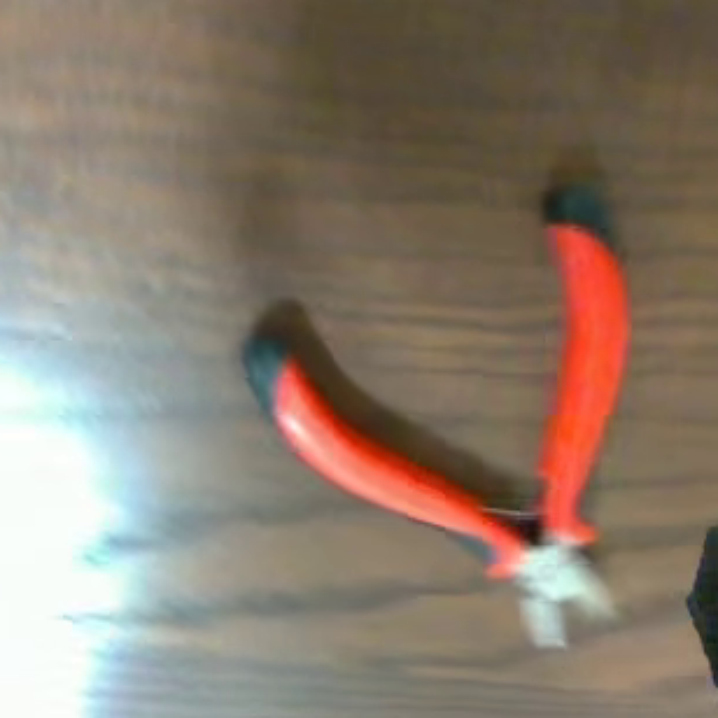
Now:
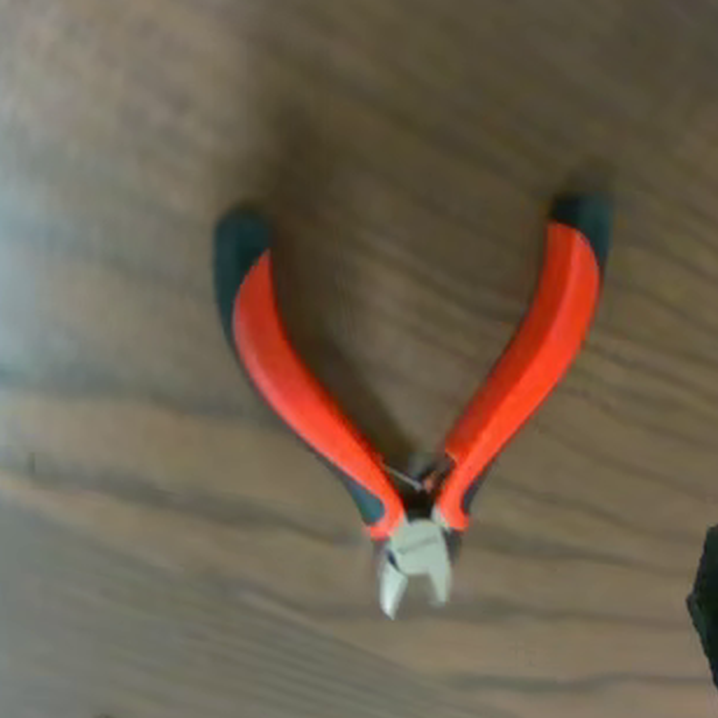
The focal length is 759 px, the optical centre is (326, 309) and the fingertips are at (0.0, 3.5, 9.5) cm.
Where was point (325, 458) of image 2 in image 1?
[420, 519]
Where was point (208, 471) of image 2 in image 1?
[328, 566]
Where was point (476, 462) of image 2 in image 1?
[576, 471]
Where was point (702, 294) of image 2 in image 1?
out of view
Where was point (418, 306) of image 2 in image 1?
[460, 348]
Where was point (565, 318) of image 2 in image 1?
[595, 306]
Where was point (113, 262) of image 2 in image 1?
[167, 414]
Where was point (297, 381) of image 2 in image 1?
[359, 456]
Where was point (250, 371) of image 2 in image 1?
[310, 462]
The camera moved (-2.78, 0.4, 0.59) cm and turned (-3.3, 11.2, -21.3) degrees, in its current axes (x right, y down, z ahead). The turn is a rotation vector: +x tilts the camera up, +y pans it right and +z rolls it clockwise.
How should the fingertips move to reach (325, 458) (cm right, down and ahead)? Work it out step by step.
Same point in image 1: (420, 519)
Lens distortion: small
Without the rotation = (420, 519) rotated by (3.3, -11.2, 21.3) degrees = (200, 467)
Parallax in x = 200 - 325 = -125 px
Pixels from centre = 200 - 326 = -126 px
Depth = (focal length * move right - pixels from centre * move ahead) / parallax = (759 * (-2.78) - (-126) * 0.59) / (-125) = (-2110.02 - (-74.34)) / (-125) = -2035.68 / (-125) = 16.3 cm
Right of the camera = (x - centre x) * depth / focal length = (325 - 326) * 16.3 / 759 = 0.0 cm
Down from the camera = (y - centre y) * depth / focal length = (458 - 309) * 16.3 / 759 = 3.2 cm
From the fingertips = (right, down, depth) - fingertips = (0.0, 3.2, 16.3) - (0.0, 3.5, 9.5) = (0.0, -0.3, 6.8) cm
If I closed now, would that point be between the fingertips? no
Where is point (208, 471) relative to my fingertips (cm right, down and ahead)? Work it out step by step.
Same point in image 1: (328, 566)
Lens distortion: small
Without the rotation = (328, 566) rotated by (3.3, -11.2, 21.3) degrees = (95, 481)
Parallax in x = 95 - 208 = -113 px
Pixels from centre = 95 - 326 = -231 px
Depth = (focal length * move right - pixels from centre * move ahead) / parallax = (759 * (-2.78) - (-231) * 0.59) / (-113) = (-2110.02 - (-136.29)) / (-113) = -1973.73 / (-113) = 17.5 cm
Right of the camera = (x - centre x) * depth / focal length = (208 - 326) * 17.5 / 759 = -2.7 cm
Down from the camera = (y - centre y) * depth / focal length = (471 - 309) * 17.5 / 759 = 3.7 cm
From the fingertips = (right, down, depth) - fingertips = (-2.7, 3.7, 17.5) - (0.0, 3.5, 9.5) = (-2.7, 0.2, 8.0) cm
If I closed now, would that point be between the fingertips? no
